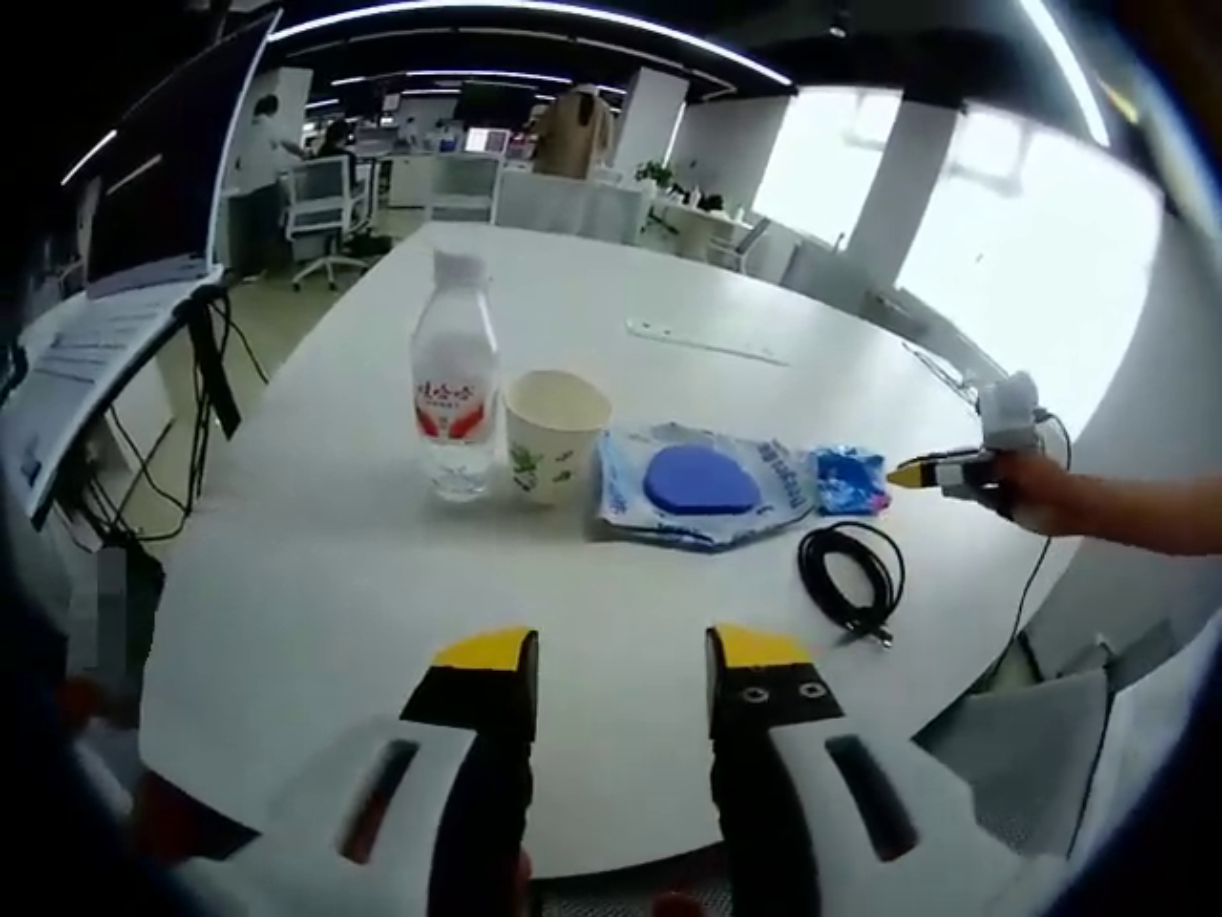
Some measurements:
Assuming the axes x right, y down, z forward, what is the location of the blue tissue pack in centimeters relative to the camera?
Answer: 26.7, 2.6, 42.0
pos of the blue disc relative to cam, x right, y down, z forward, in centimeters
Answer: 6.5, 2.1, 34.7
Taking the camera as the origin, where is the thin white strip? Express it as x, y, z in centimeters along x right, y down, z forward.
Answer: 11.9, -18.3, 61.4
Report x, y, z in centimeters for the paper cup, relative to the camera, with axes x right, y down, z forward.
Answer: -4.2, -1.5, 24.6
